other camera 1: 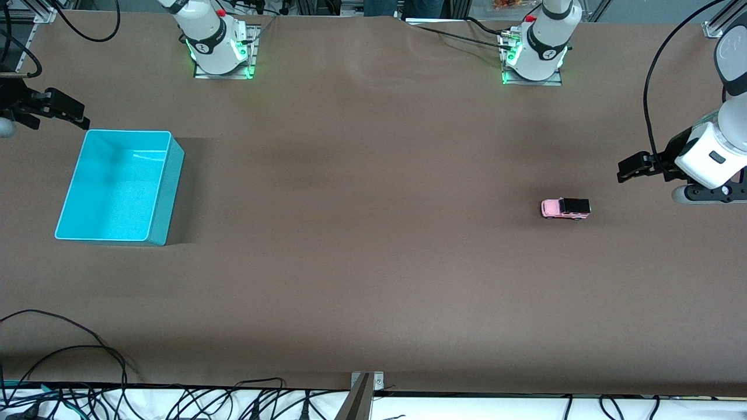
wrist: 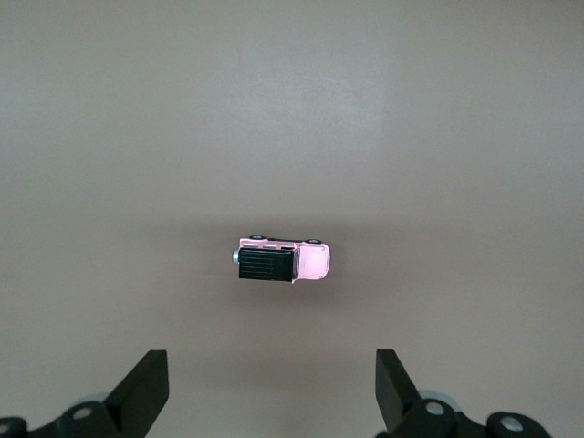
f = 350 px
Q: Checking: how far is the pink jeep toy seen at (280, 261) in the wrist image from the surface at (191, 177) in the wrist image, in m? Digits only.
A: 0.176
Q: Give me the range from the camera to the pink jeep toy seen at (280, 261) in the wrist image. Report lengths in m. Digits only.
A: 0.456
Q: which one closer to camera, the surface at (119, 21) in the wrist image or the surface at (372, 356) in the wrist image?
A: surface at (119, 21) in the wrist image
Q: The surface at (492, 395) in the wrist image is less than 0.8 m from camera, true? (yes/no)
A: Yes
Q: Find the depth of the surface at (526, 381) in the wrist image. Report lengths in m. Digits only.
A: 0.541
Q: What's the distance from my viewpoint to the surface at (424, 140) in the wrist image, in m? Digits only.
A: 0.484
